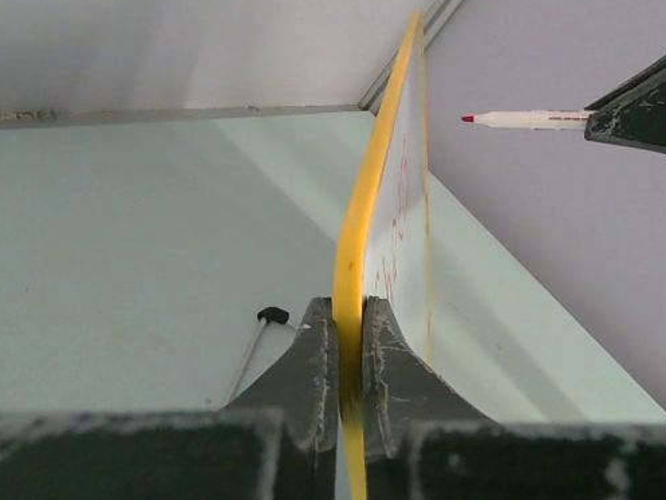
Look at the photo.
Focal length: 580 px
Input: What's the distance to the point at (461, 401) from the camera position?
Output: 8.2 centimeters
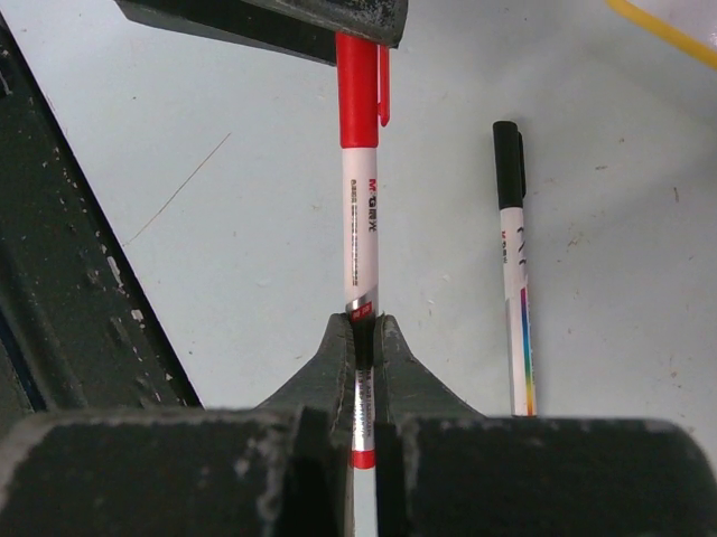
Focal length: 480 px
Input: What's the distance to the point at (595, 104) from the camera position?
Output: 23.3 centimeters
